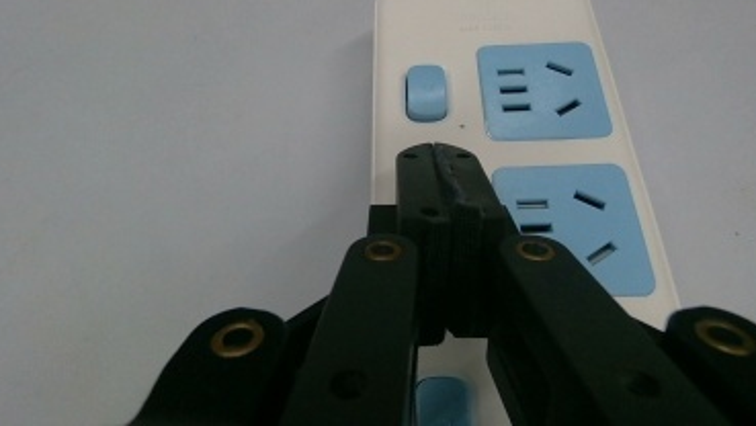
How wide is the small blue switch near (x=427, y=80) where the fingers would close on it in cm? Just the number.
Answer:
1.1
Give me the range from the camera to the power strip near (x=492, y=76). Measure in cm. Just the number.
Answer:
13.0
